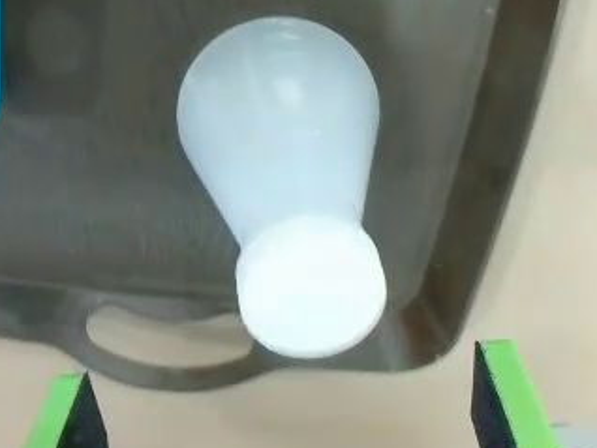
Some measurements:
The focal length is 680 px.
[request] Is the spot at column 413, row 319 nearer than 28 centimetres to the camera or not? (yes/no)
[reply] no
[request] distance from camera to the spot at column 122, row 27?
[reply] 26.7 centimetres
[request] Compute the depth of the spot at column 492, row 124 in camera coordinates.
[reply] 29.4 centimetres
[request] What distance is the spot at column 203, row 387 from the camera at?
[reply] 32.7 centimetres
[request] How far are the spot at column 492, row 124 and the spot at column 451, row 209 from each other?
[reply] 4.9 centimetres
